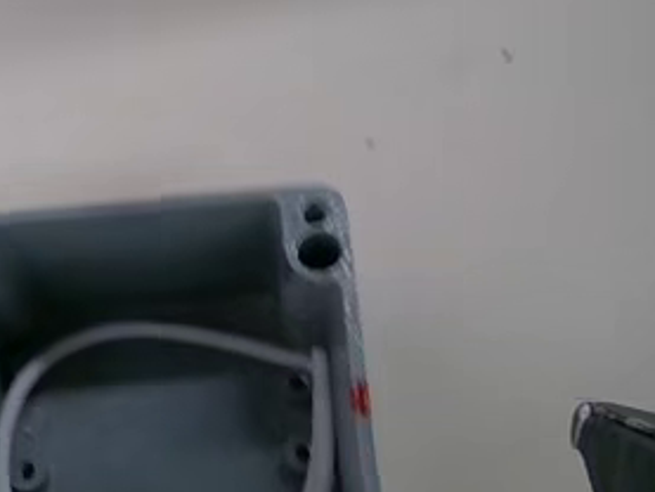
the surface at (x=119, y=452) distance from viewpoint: 17.1 centimetres
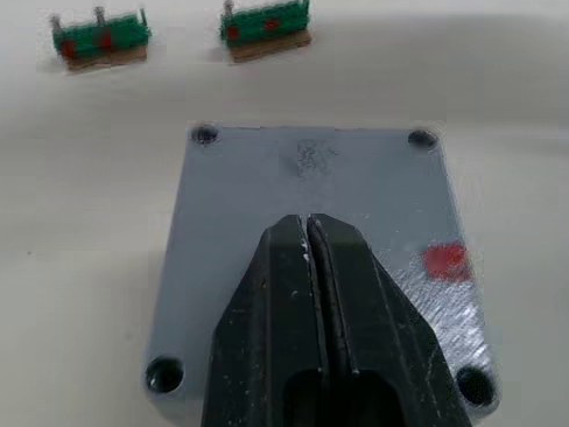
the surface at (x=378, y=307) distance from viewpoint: 6.7 centimetres
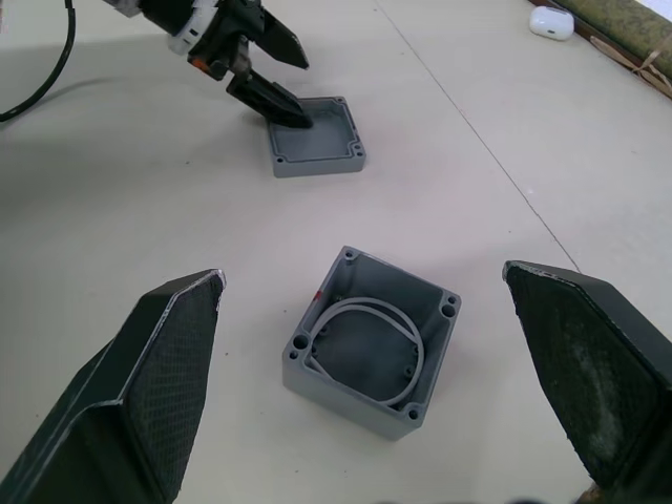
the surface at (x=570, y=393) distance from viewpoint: 7.6 centimetres
